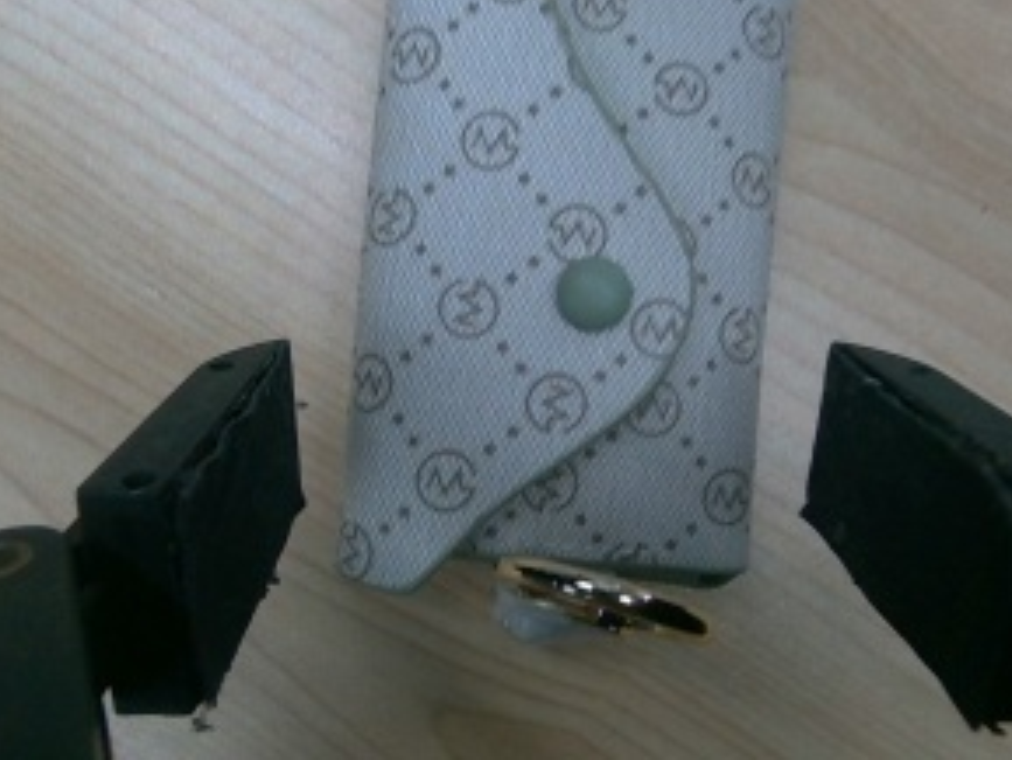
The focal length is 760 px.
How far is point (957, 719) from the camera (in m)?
0.136
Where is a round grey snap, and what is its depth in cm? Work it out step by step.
Position in the image: (597, 292)
Opposite edges: (558, 294), (632, 294)
Size in pixels = 632 − 558 = 74 px
Actual size ≈ 1.0 cm
Depth = focal length × actual size / size in pixels = 760 × 1.0 / 74 = 10.3 cm
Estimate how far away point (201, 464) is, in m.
0.069
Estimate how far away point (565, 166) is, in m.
0.108
